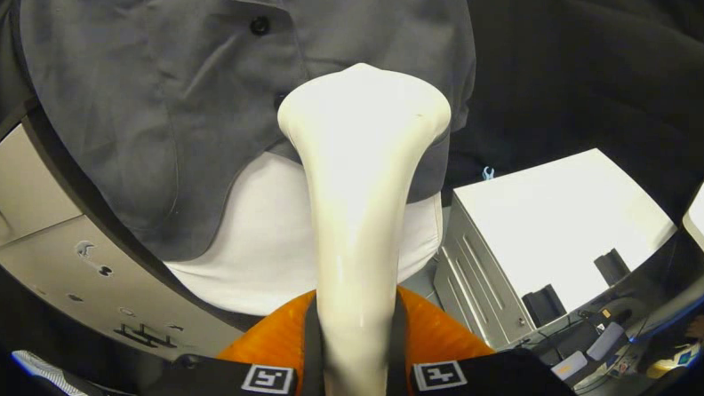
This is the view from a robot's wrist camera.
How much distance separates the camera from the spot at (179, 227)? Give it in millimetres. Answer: around 265 millimetres
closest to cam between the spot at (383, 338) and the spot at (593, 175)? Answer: the spot at (383, 338)
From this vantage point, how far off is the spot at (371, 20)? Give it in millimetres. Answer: around 188 millimetres
